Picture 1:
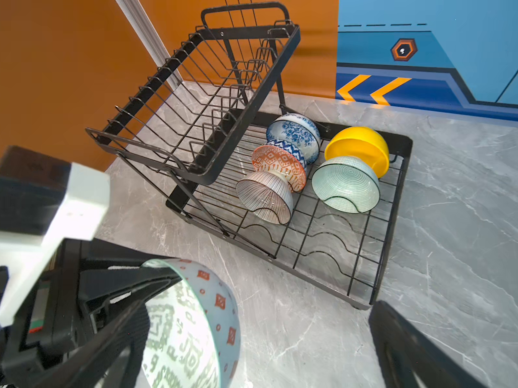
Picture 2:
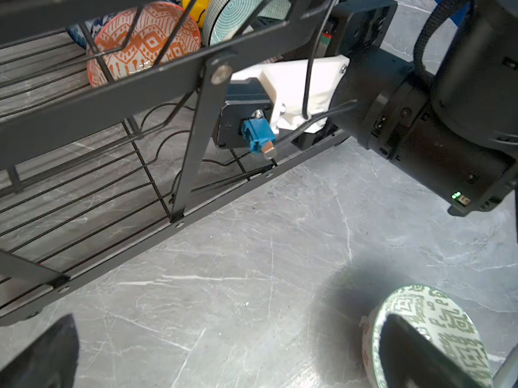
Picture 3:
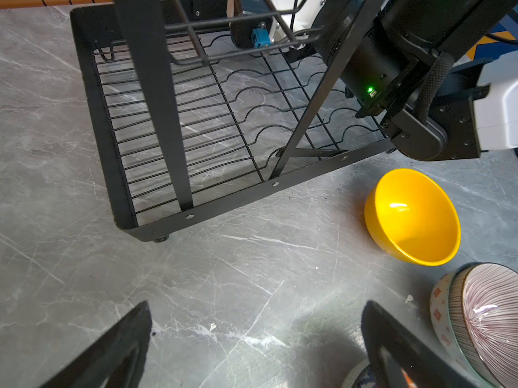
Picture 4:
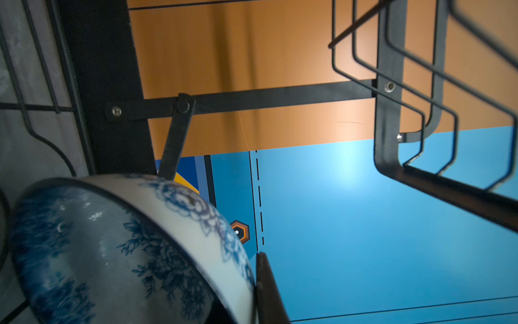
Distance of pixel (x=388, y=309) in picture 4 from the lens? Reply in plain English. From where the picture was taken, pixel (x=388, y=309) in picture 4 is about 39.1 cm away.
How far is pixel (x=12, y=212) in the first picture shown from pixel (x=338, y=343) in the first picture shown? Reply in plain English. In the real scene, pixel (x=12, y=212) in the first picture shown and pixel (x=338, y=343) in the first picture shown are separated by 38.5 cm, point to point.
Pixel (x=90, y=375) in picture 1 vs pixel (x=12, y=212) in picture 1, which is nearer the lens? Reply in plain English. Looking at pixel (x=90, y=375) in picture 1 and pixel (x=12, y=212) in picture 1, the camera sits closer to pixel (x=90, y=375) in picture 1.
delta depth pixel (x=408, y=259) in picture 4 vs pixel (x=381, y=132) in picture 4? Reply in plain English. Along the optical axis, pixel (x=408, y=259) in picture 4 is offset behind pixel (x=381, y=132) in picture 4 by 23.7 cm.
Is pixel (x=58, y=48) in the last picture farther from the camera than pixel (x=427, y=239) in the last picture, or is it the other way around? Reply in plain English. Measured from the camera, the farther of pixel (x=58, y=48) in the last picture and pixel (x=427, y=239) in the last picture is pixel (x=427, y=239) in the last picture.
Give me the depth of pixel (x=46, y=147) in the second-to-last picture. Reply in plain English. From where the picture was taken, pixel (x=46, y=147) in the second-to-last picture is about 26.7 cm away.
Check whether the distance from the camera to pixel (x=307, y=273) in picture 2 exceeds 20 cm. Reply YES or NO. YES
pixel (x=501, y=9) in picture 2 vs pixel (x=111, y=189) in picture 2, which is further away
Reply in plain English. Of pixel (x=501, y=9) in picture 2 and pixel (x=111, y=189) in picture 2, the one farther from the camera is pixel (x=111, y=189) in picture 2.
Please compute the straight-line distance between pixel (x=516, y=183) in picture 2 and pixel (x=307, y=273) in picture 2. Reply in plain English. From pixel (x=516, y=183) in picture 2 to pixel (x=307, y=273) in picture 2 it is 20.7 cm.
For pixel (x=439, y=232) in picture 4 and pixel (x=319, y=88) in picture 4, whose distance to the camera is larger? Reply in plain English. Comparing pixel (x=439, y=232) in picture 4 with pixel (x=319, y=88) in picture 4, the object at greater depth is pixel (x=439, y=232) in picture 4.
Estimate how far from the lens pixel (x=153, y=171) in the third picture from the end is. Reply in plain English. Seen from the camera, pixel (x=153, y=171) in the third picture from the end lies at a depth of 32.7 cm.
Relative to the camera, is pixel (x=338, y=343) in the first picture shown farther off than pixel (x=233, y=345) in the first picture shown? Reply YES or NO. YES
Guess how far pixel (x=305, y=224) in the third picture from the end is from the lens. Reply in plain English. In camera coordinates, pixel (x=305, y=224) in the third picture from the end has a depth of 36.8 cm.
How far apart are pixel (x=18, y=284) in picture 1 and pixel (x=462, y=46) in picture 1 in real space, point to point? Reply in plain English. As the crow flies, pixel (x=18, y=284) in picture 1 to pixel (x=462, y=46) in picture 1 is 64.3 cm.
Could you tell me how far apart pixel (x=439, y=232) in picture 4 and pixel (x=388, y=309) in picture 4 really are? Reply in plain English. The 3D distance between pixel (x=439, y=232) in picture 4 and pixel (x=388, y=309) in picture 4 comes to 17.4 cm.
